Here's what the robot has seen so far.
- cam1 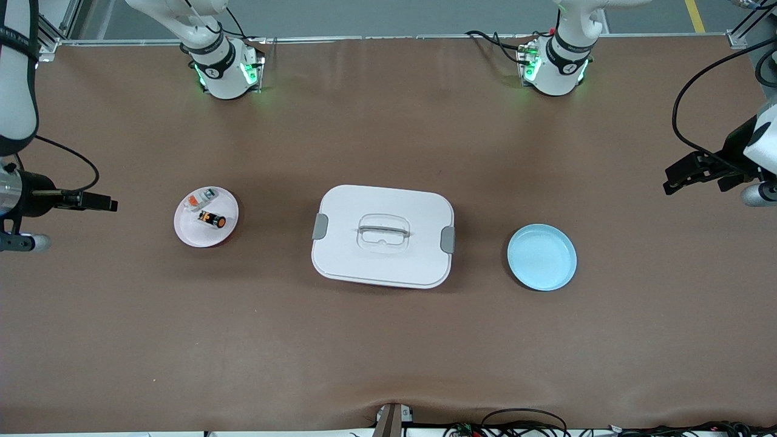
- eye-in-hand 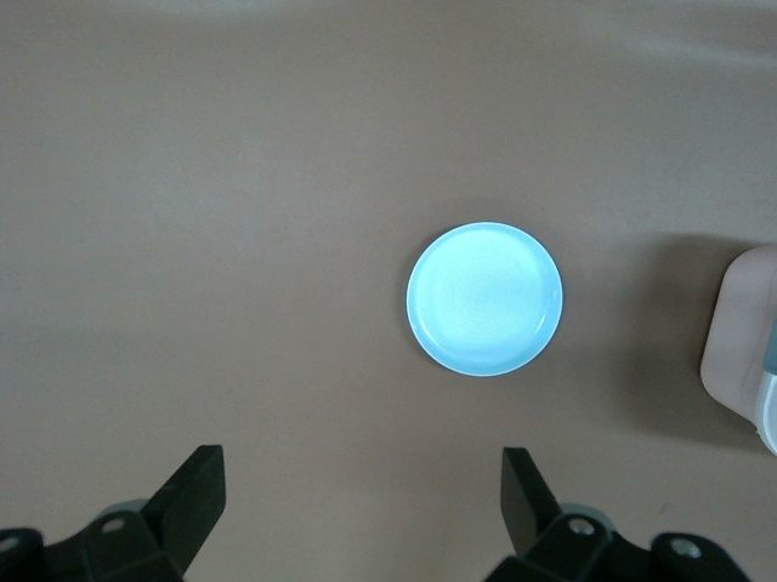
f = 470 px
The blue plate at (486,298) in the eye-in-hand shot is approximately 187 millimeters in width.
